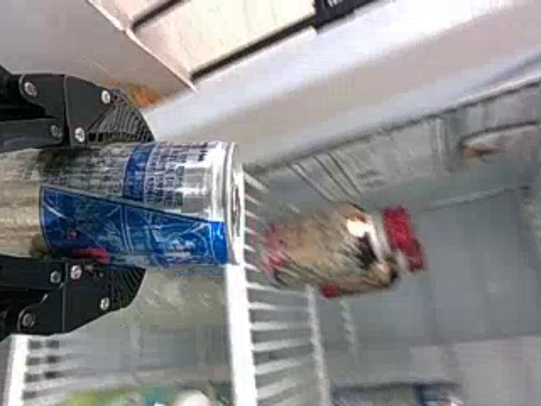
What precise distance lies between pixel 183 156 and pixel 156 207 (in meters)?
0.023

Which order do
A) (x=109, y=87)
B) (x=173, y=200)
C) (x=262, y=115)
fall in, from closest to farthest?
(x=173, y=200) < (x=262, y=115) < (x=109, y=87)

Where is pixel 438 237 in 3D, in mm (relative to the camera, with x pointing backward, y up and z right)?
(-561, -53, 256)

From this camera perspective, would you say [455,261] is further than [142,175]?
Yes

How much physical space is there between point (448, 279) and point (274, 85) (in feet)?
1.410

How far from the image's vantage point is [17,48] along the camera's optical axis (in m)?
1.073

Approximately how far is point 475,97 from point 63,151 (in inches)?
11.23

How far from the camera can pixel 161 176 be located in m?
0.138

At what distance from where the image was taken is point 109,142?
14.4cm

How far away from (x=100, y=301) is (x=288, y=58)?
207 mm

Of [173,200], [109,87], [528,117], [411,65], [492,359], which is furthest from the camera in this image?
[109,87]

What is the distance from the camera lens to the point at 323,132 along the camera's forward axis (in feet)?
1.022

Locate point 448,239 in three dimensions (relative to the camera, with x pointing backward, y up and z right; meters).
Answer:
(-0.553, -0.055, 0.268)

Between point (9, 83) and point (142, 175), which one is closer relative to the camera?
point (9, 83)

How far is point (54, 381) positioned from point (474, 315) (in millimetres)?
547

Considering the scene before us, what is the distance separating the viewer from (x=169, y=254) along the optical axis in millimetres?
139

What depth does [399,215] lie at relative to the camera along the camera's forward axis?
30.2 centimetres

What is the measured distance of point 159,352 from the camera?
60.2 centimetres

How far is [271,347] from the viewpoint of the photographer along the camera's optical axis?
0.317m

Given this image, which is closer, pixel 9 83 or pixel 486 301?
pixel 9 83

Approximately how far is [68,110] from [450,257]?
21.78 inches

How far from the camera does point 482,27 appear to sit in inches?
8.62

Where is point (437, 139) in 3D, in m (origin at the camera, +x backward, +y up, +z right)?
(-0.344, 0.060, 0.156)
